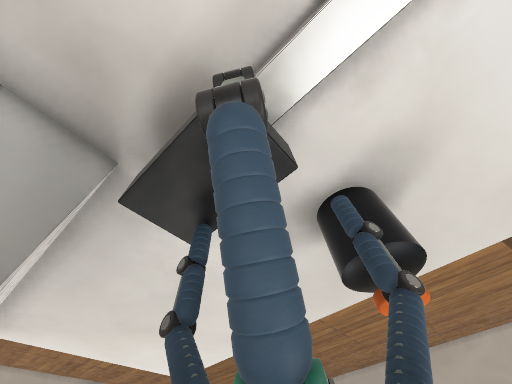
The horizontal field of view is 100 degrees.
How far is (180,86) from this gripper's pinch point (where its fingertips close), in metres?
0.124

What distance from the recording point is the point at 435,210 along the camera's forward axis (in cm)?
32.1

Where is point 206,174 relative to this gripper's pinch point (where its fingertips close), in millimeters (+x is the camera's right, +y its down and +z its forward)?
(-43, -6, -8)

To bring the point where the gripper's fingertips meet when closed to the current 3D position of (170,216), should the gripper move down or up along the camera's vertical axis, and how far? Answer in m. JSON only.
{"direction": "down", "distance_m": 0.029}

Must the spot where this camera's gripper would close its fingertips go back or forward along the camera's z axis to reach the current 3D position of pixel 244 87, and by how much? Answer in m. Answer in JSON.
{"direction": "back", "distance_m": 0.120}

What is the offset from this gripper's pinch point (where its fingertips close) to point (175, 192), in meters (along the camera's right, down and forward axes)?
(-0.071, 0.008, 0.000)

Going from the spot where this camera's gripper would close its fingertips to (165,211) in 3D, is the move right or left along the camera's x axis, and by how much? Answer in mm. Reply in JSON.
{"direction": "left", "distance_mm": 83}

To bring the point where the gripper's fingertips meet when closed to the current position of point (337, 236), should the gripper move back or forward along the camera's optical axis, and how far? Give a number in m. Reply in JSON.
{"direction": "forward", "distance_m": 0.076}

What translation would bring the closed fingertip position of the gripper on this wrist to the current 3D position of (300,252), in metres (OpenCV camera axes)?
(0.069, 0.108, 0.183)

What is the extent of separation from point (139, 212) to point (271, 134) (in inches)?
5.09

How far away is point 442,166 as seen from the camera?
0.276 metres

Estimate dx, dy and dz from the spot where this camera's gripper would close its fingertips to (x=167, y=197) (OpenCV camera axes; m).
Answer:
(-0.078, 0.012, 0.003)

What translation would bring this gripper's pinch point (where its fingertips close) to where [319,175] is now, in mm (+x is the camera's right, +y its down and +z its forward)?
(75, -13, 97)

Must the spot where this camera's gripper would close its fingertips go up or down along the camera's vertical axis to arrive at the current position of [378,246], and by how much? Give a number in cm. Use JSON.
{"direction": "down", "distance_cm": 4.3}

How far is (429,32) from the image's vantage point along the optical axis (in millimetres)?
192

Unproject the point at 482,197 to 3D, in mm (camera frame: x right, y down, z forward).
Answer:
(326, 8, 311)

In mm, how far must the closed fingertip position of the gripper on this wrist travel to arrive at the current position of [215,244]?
195

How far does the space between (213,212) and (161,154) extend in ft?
0.211

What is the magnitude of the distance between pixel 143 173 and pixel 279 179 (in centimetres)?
10.5

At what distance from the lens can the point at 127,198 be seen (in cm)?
17.7
